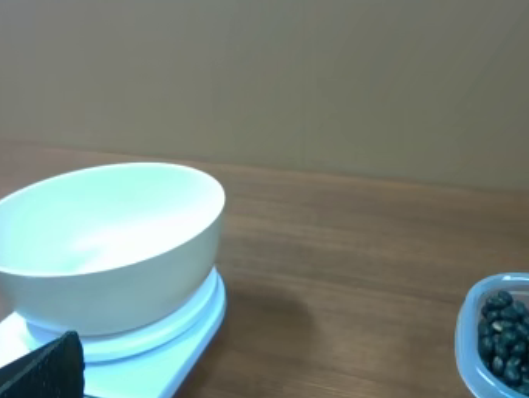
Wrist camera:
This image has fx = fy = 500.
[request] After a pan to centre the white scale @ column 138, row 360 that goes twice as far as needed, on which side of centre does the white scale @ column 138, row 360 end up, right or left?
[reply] right
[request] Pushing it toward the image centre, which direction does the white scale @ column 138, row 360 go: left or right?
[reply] right
